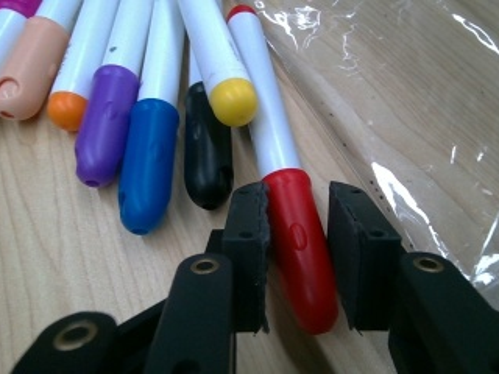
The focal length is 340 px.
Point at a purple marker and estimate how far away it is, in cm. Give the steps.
Pixel: (114, 89)
Endpoints: (92, 86), (136, 97)
Size in pixels = √((136 - 92)² + (97 - 86)²) = 45 px
Physical size ≈ 1.6 cm
Depth = focal length · physical size / size in pixels = 340 · 1.6 / 45 = 12.1 cm
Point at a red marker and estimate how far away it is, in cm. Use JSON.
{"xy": [298, 234], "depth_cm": 8.3}
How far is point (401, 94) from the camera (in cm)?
14.2
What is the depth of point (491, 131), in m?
0.133
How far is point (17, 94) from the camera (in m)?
0.124
